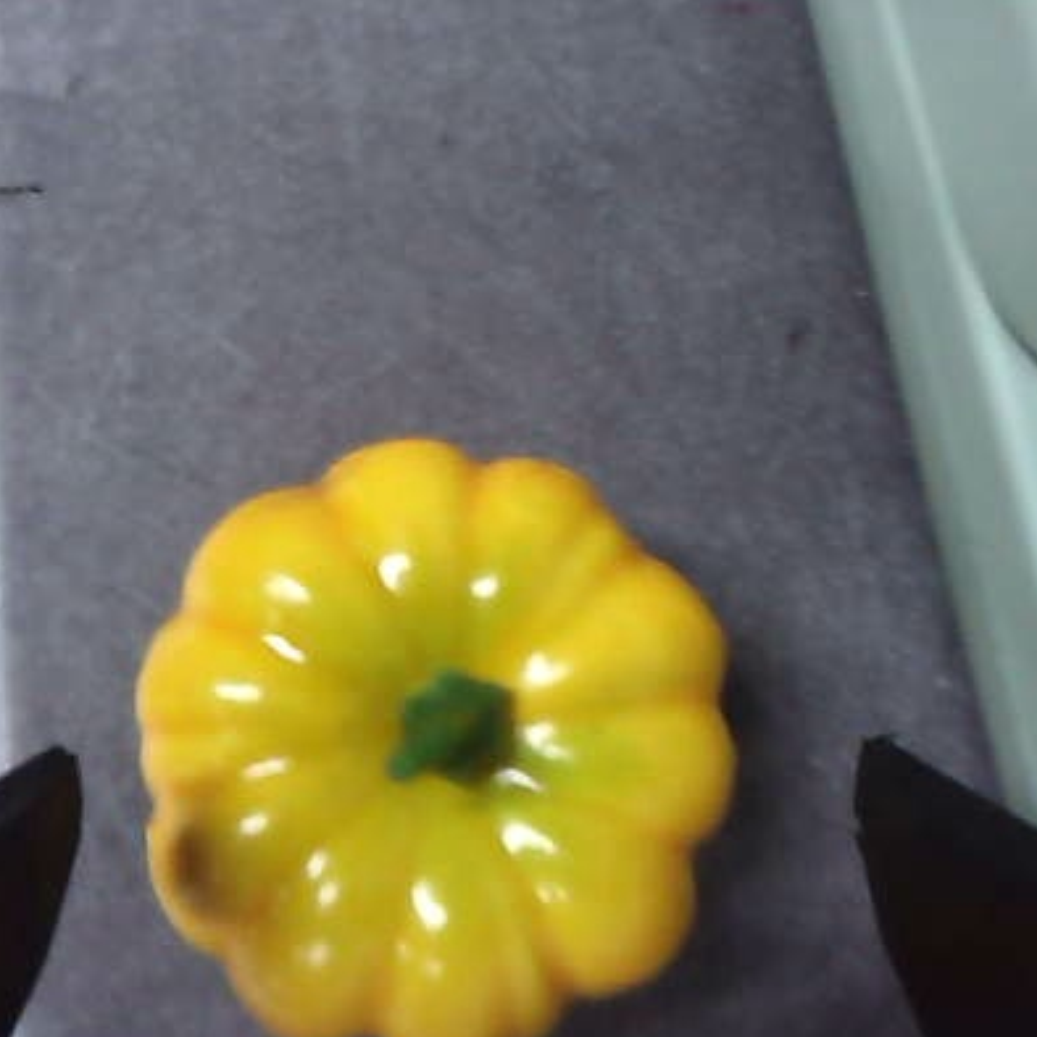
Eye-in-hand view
- Would the pumpkin make it through a 120 millimetres-wide passage?
A. No B. Yes
- B.
